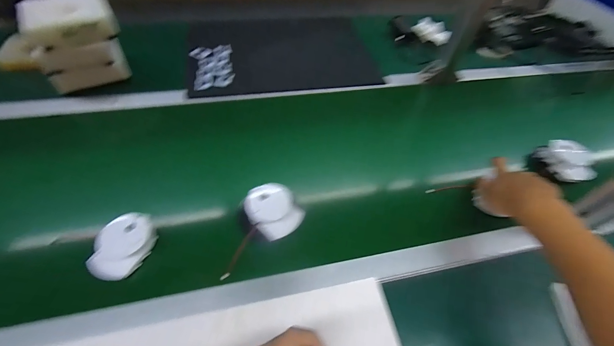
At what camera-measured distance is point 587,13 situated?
3.014 ft

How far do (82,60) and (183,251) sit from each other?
1.580 feet

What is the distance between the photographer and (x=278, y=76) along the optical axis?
94.2 centimetres

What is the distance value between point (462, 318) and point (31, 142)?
3.047 feet

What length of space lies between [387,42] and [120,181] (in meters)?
0.888

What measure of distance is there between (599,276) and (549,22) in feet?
3.309

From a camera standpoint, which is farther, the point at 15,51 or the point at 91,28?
the point at 15,51

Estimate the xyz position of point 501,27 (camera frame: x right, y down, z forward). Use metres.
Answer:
(0.612, -0.456, 0.881)

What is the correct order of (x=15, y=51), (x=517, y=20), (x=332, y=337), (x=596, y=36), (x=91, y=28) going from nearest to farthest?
1. (x=332, y=337)
2. (x=91, y=28)
3. (x=15, y=51)
4. (x=596, y=36)
5. (x=517, y=20)

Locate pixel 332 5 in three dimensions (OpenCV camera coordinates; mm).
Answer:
(81, -538, 902)

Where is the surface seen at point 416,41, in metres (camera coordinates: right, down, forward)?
(0.323, -0.388, 0.825)

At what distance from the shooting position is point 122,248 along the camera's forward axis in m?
0.392

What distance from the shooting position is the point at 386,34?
2.675 feet

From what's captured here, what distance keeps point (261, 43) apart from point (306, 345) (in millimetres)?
817

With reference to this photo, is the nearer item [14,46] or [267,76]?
[14,46]

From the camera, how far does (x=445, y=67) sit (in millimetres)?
699

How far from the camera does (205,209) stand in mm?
1078

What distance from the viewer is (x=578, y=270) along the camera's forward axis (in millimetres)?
295

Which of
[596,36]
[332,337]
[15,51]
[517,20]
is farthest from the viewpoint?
[517,20]

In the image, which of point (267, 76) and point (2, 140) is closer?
point (2, 140)

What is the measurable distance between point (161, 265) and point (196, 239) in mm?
101

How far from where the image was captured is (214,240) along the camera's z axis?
2.592 ft

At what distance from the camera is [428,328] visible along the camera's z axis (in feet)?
1.421
